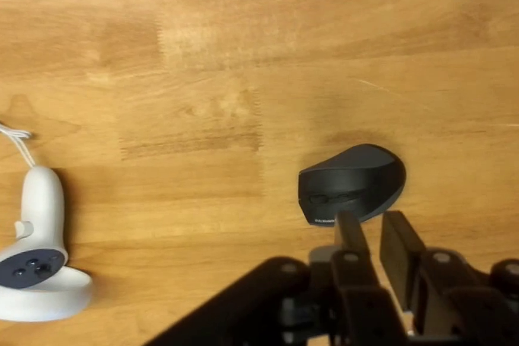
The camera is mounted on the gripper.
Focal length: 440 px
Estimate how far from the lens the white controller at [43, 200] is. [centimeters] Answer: 40.2 centimeters
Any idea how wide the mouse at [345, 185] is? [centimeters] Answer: 6.7 centimeters
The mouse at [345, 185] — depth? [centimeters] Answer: 39.2 centimeters
